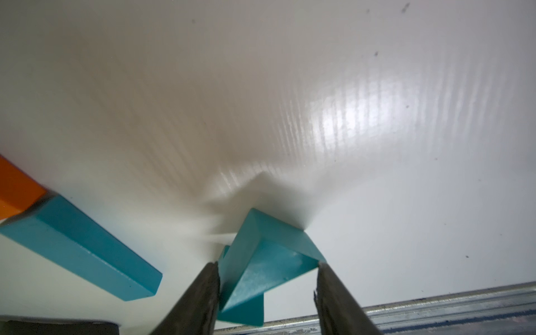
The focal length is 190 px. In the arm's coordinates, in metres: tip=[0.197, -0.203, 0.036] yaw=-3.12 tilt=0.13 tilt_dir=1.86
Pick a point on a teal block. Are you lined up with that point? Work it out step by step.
Teal block: pixel (54, 229)
Where the gripper would land: (267, 272)
Gap right in the picture ~ -0.110 m
Gap up in the picture ~ 0.017 m
Picture right, in the arm's axes = (cos(yaw), sin(yaw)) = (cos(-3.12), sin(-3.12)) = (-1.000, -0.022)
Picture up, in the arm's axes = (-sin(yaw), cos(yaw)) = (0.022, -1.000)
Move = gap right * picture right + gap up * picture up = -0.110 * (-1.000, -0.022) + 0.017 * (0.022, -1.000) = (0.110, -0.015) m
New position = tip + move = (0.197, -0.203) + (0.110, -0.015) = (0.307, -0.218) m
Length of the move = sqrt(0.110**2 + (-0.015)**2) = 0.111 m
Lined up (within 0.02 m)? 0.111 >= 0.02, so no
